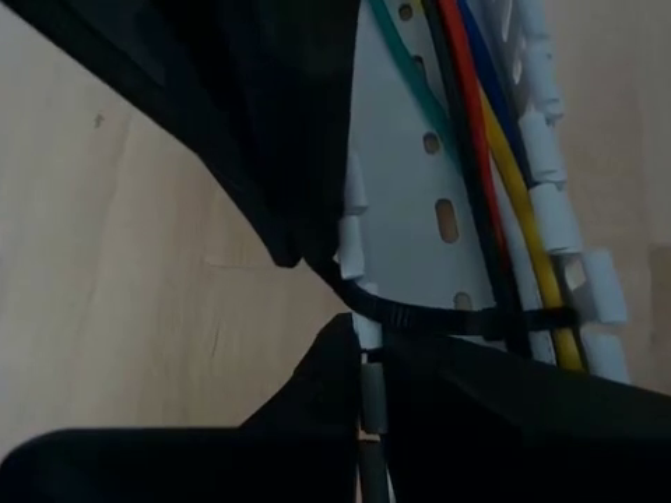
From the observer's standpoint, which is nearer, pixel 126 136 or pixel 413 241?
pixel 413 241

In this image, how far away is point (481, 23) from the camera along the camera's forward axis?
11.4cm

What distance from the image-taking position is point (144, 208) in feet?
0.52

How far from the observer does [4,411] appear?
153 mm

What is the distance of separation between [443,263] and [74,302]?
128mm

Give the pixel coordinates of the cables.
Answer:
(491,154)

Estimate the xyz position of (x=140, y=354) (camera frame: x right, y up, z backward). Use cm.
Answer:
(-6.3, -3.3, -14.3)

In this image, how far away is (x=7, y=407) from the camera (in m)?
0.15

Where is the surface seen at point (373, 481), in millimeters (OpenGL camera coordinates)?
(7, -41, -81)

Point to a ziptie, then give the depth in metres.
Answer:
(462,322), 0.093 metres

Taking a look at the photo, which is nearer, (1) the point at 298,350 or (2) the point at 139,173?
(1) the point at 298,350

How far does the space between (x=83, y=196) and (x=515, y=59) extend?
5.95 inches

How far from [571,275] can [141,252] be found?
0.13 meters

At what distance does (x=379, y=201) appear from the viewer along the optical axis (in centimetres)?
11.1

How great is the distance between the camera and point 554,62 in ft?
0.42

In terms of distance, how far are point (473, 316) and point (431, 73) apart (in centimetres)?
6.4

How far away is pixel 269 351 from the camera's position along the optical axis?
0.13 metres

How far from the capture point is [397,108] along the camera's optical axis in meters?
0.12

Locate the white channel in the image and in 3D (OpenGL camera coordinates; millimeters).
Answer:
(411, 182), at (19, 17, -112)
